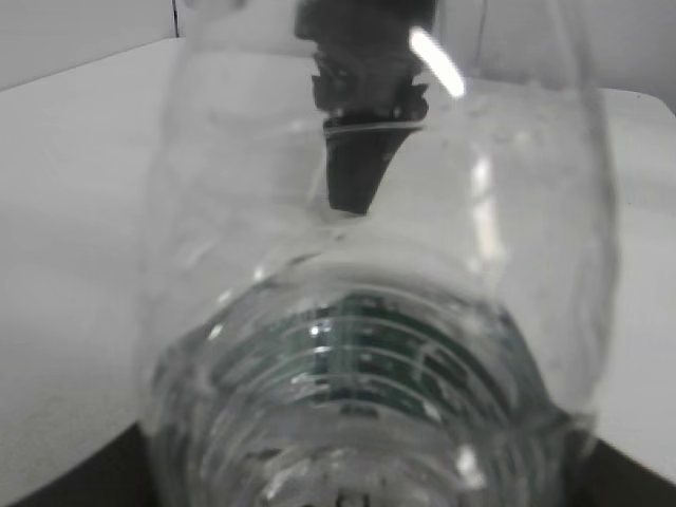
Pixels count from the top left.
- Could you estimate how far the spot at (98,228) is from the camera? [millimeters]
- 274 mm
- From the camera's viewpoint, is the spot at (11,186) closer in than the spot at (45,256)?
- nope
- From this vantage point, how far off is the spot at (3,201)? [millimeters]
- 293 mm
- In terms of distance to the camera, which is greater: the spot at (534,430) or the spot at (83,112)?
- the spot at (83,112)
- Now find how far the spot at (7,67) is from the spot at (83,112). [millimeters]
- 105 mm
